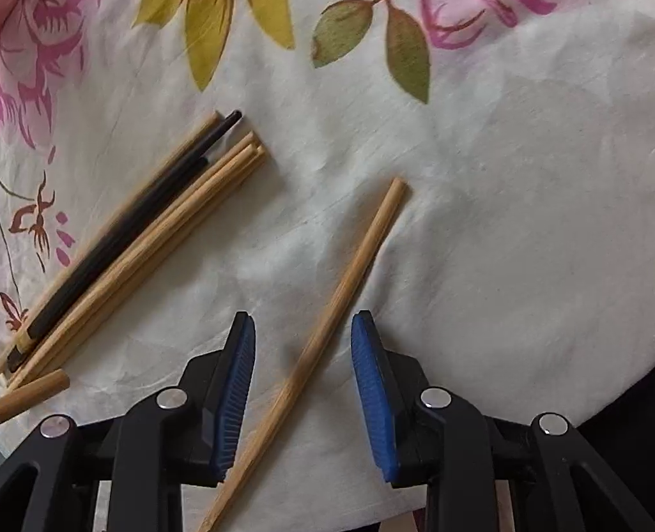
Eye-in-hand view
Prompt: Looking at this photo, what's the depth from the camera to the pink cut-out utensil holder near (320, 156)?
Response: I don't see the pink cut-out utensil holder anywhere in the frame.

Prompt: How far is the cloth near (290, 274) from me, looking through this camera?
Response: 5.2 in

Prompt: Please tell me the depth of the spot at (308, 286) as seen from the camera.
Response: 5.2 in

